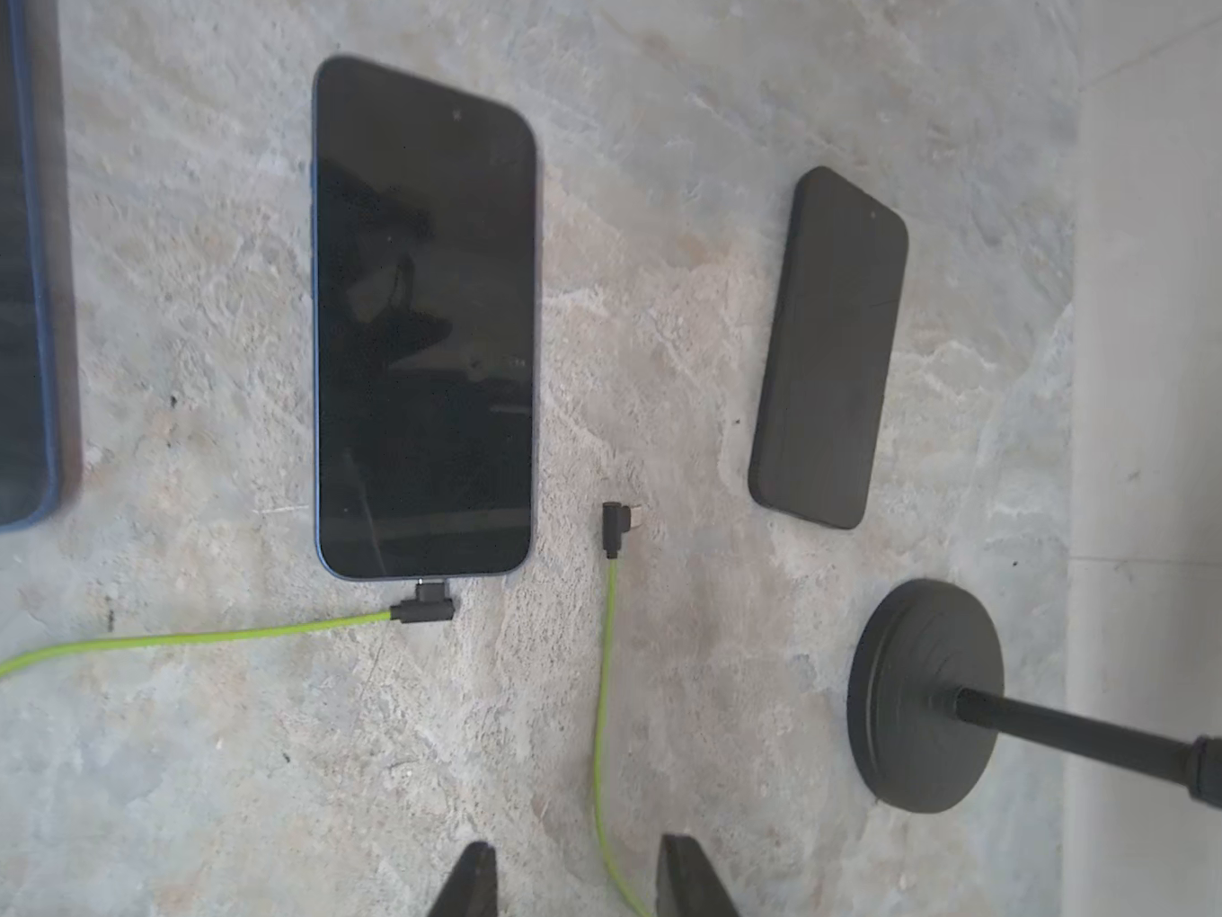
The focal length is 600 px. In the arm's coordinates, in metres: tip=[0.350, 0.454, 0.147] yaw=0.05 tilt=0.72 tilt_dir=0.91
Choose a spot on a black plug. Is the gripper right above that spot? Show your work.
Black plug: at (428, 608)
Going straight down, the gripper lands at: (406, 703)
Gap right in the picture: about 0.004 m
Gap up in the picture: about 0.030 m
Picture right, in the arm's axes = (cos(yaw), sin(yaw)) = (cos(0.05), sin(0.05)) = (0.999, 0.050)
Picture up, in the arm's axes = (-sin(yaw), cos(yaw)) = (-0.050, 0.999)
Move = gap right * picture right + gap up * picture up = 0.004 * (0.999, 0.050) + 0.030 * (-0.050, 0.999) = (0.002, 0.030) m
Goal = tip + move = (0.350, 0.454) + (0.002, 0.030) = (0.352, 0.484) m
Length of the move = sqrt(0.002^2 + 0.030^2) = 0.030 m
Lined up (within 0.02 m)? 0.030 >= 0.02, so no
